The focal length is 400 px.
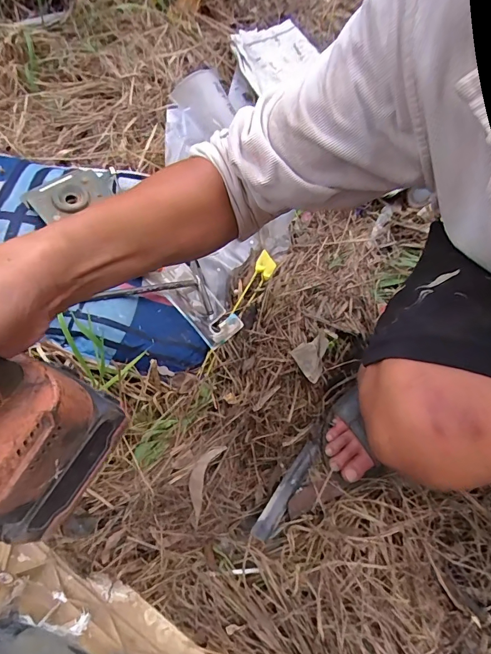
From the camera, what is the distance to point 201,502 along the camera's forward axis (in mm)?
493

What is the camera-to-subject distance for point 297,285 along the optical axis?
64.0cm

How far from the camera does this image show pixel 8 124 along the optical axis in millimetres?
670

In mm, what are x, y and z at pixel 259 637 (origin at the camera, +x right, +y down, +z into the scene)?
(16, 359, 455)

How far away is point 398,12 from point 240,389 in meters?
0.427

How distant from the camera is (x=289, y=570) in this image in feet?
1.639

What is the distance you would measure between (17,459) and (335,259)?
574 millimetres

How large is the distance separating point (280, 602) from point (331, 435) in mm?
216

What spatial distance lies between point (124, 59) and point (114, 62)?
0.019 m

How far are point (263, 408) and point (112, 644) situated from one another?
31.1 cm

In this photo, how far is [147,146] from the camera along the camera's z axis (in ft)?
2.313

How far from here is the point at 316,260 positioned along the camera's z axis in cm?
67.9

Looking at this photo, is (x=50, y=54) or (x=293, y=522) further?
(x=50, y=54)

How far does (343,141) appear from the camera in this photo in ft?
0.948

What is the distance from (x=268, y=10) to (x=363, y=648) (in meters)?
1.131

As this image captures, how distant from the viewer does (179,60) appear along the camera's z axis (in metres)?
0.766

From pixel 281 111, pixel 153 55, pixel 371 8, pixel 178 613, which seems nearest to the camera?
pixel 371 8

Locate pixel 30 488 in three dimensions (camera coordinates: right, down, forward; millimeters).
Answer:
(-137, 104, 253)

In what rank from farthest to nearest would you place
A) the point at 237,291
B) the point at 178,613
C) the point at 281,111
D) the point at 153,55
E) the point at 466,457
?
the point at 153,55
the point at 237,291
the point at 178,613
the point at 281,111
the point at 466,457

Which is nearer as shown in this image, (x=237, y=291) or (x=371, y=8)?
(x=371, y=8)

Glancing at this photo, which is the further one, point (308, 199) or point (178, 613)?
point (178, 613)

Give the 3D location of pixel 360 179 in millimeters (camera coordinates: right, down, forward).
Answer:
(93, -119, 327)

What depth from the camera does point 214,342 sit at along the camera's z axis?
57.1 cm
